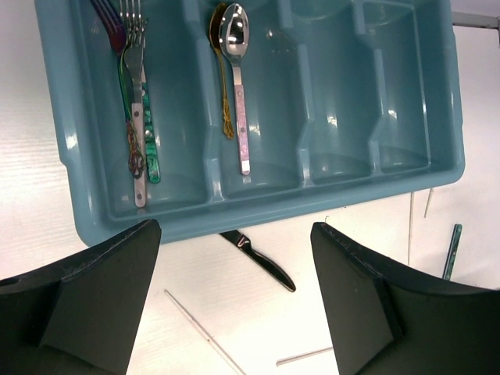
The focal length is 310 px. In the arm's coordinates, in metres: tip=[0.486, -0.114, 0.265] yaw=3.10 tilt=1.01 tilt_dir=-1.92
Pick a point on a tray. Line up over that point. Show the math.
Tray: at (351, 80)
Where the gripper would land: (171, 218)
Error right in the image ~ 0.257 m
Error up in the image ~ 0.194 m
Image right, in the arm's axes = (cos(yaw), sin(yaw)) = (cos(3.10), sin(3.10)) = (-0.999, 0.042)
Image up, in the arm's axes = (-sin(yaw), cos(yaw)) = (-0.042, -0.999)
Move = error right * image right + error up * image up = 0.257 * (-0.999, 0.042) + 0.194 * (-0.042, -0.999) = (-0.265, -0.183) m
New position = tip + move = (0.486, -0.114) + (-0.265, -0.183) = (0.221, -0.297) m
Length of the move = sqrt((-0.265)**2 + (-0.183)**2) = 0.322 m
Lined up before moving (within 0.02 m)? 0.322 >= 0.02, so no
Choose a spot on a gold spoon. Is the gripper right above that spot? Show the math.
Gold spoon: at (214, 23)
Where the gripper would land: (171, 218)
Error right in the image ~ 0.055 m
Error up in the image ~ 0.231 m
Image right, in the arm's axes = (cos(yaw), sin(yaw)) = (cos(3.10), sin(3.10)) = (-0.999, 0.042)
Image up, in the arm's axes = (-sin(yaw), cos(yaw)) = (-0.042, -0.999)
Move = error right * image right + error up * image up = 0.055 * (-0.999, 0.042) + 0.231 * (-0.042, -0.999) = (-0.065, -0.228) m
New position = tip + move = (0.486, -0.114) + (-0.065, -0.228) = (0.421, -0.342) m
Length of the move = sqrt((-0.065)**2 + (-0.228)**2) = 0.237 m
Lined up (within 0.02 m)? 0.237 >= 0.02, so no
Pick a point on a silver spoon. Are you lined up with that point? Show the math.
Silver spoon: at (233, 31)
Where the gripper would land: (171, 218)
Error right in the image ~ 0.079 m
Error up in the image ~ 0.225 m
Image right, in the arm's axes = (cos(yaw), sin(yaw)) = (cos(3.10), sin(3.10)) = (-0.999, 0.042)
Image up, in the arm's axes = (-sin(yaw), cos(yaw)) = (-0.042, -0.999)
Move = error right * image right + error up * image up = 0.079 * (-0.999, 0.042) + 0.225 * (-0.042, -0.999) = (-0.088, -0.221) m
New position = tip + move = (0.486, -0.114) + (-0.088, -0.221) = (0.398, -0.335) m
Length of the move = sqrt((-0.088)**2 + (-0.221)**2) = 0.238 m
Lined up (within 0.02 m)? 0.238 >= 0.02, so no
